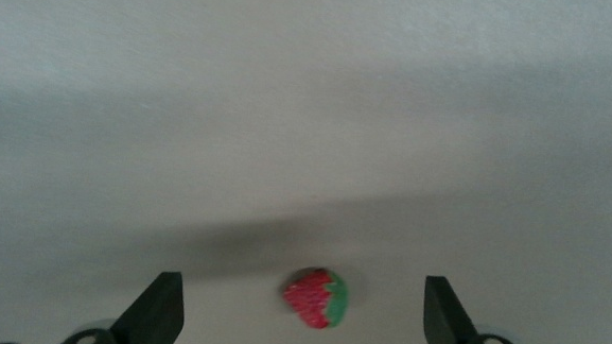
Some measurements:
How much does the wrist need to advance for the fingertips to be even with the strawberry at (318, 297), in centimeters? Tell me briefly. The axial distance from the jaws to the strawberry at (318, 297) is 6.0 cm.
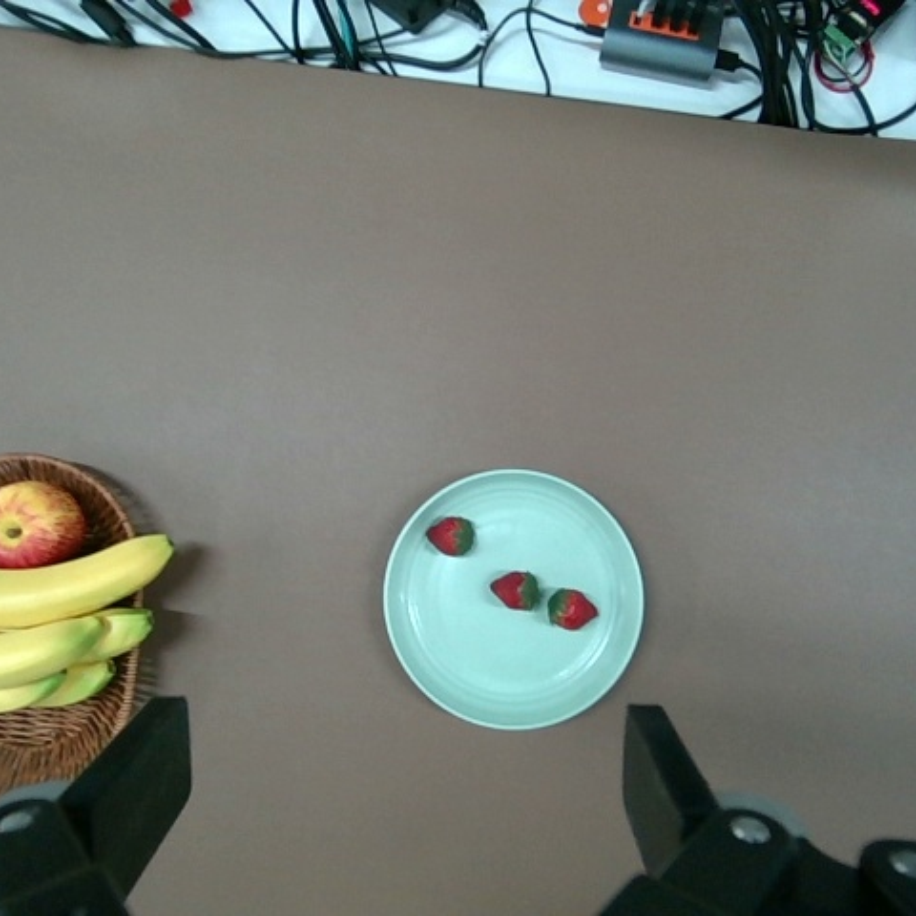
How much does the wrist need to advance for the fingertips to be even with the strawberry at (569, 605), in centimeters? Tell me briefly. The axial distance from the jaws to the strawberry at (569, 605) is 39.2 cm.
